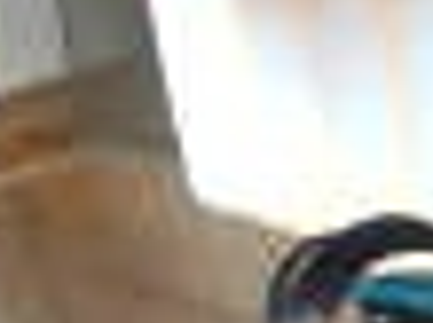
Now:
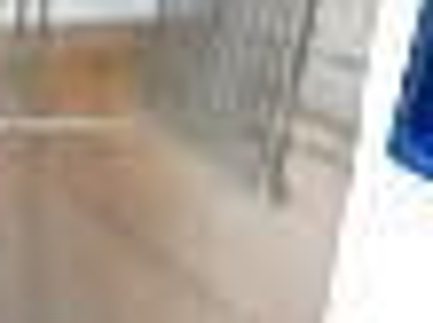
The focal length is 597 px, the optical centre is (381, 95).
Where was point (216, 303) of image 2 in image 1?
[240, 319]
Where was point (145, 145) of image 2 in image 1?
[130, 198]
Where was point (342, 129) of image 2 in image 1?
hidden
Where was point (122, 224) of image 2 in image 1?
[137, 282]
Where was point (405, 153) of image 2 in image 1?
out of view
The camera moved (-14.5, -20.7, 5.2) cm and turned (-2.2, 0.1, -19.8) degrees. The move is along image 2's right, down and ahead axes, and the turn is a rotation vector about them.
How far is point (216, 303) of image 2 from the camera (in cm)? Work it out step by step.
Match in image 1: (240, 319)
Lens distortion: too large to triangulate
Estimated depth ≈ 184.7 cm
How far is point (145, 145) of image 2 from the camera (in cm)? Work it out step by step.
Match in image 1: (130, 198)
Lens distortion: too large to triangulate
Estimated depth ≈ 198.0 cm
